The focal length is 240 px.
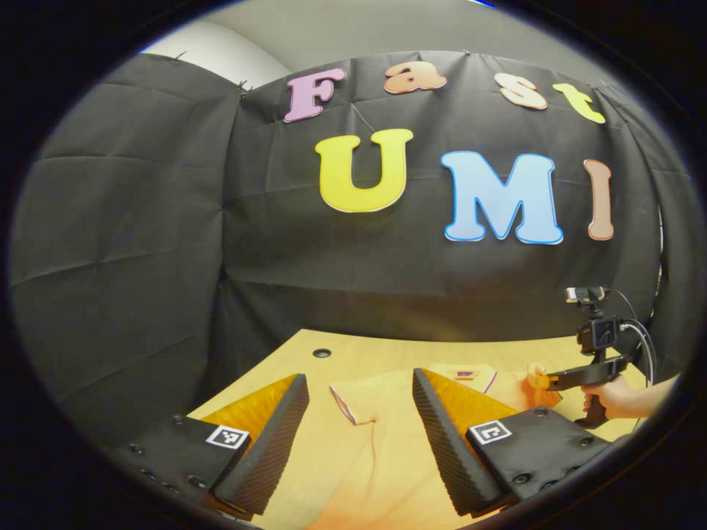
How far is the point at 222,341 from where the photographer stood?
1.018 m

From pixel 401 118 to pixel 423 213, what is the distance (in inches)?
17.90

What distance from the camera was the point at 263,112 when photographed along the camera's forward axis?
0.986 meters

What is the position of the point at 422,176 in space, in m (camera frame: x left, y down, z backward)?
(-0.231, -0.343, -0.724)

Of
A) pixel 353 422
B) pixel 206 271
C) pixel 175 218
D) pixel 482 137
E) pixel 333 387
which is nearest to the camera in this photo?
pixel 353 422

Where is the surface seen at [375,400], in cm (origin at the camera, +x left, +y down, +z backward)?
(-5.0, 35.9, -46.4)

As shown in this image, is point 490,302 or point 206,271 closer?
point 490,302

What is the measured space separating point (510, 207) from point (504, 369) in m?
0.568

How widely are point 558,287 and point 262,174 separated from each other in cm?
131.2

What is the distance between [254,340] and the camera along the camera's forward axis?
1.011 meters

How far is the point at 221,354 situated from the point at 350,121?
54.10 inches

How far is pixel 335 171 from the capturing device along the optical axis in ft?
2.740

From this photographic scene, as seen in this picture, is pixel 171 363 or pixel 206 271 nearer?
pixel 171 363

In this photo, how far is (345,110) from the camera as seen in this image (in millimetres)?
815

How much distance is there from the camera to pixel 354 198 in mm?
816

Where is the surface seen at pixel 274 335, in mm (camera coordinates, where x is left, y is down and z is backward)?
(354, 353, -965)

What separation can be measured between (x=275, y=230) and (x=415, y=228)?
0.560 meters

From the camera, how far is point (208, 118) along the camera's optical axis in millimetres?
904

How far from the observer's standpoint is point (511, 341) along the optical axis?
65.6 cm

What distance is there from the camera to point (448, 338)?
727mm

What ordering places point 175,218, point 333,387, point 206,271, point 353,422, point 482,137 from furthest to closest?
point 206,271
point 175,218
point 482,137
point 333,387
point 353,422

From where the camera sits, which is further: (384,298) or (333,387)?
(384,298)

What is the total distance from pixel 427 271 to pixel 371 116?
723mm
